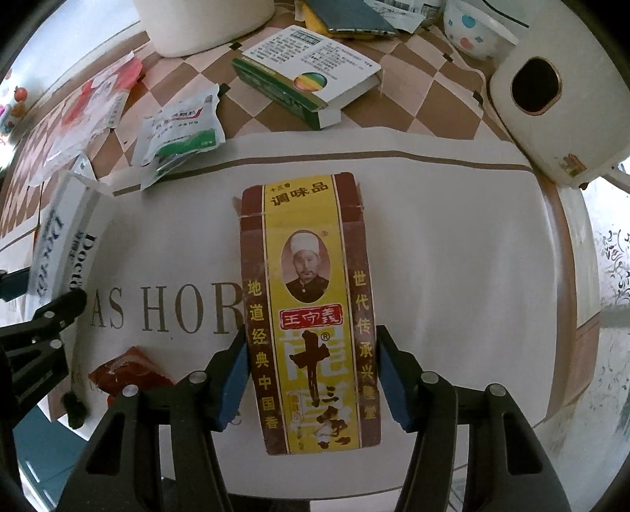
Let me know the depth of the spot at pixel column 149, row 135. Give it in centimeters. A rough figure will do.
13 cm
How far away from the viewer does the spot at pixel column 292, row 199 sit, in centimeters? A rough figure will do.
11 cm
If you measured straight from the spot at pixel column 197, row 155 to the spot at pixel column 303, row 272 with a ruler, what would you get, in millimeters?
109 mm
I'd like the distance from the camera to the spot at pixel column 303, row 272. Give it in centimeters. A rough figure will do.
11 cm
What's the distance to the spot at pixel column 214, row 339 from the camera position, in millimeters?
122 mm
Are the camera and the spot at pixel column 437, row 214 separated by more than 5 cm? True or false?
true
